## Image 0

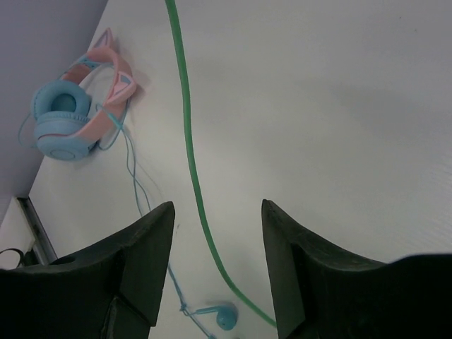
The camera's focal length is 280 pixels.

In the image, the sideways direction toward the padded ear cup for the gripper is left.
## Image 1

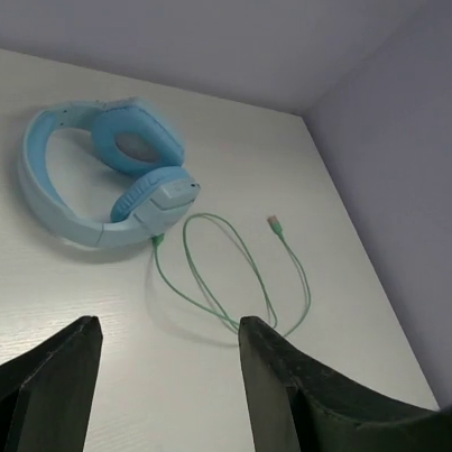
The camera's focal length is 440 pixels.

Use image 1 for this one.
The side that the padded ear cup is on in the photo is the left.
